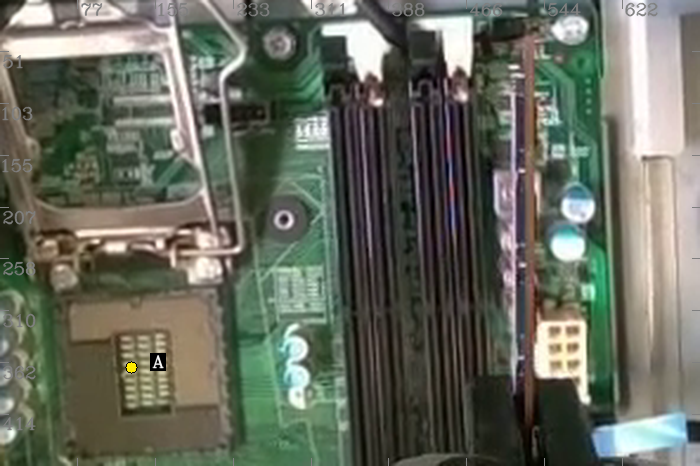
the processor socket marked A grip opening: 4.0 cm
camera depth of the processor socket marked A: 23.3 cm
